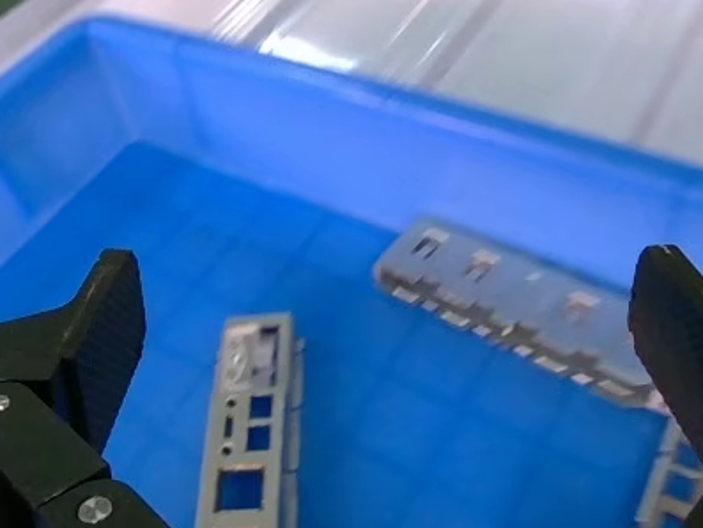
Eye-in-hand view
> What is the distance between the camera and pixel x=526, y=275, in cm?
30.9
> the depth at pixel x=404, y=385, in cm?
30.3
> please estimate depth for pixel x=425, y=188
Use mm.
328
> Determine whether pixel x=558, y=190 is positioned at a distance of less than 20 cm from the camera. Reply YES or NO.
NO
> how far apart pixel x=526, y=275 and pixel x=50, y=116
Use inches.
9.4
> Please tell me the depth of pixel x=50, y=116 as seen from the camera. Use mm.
372
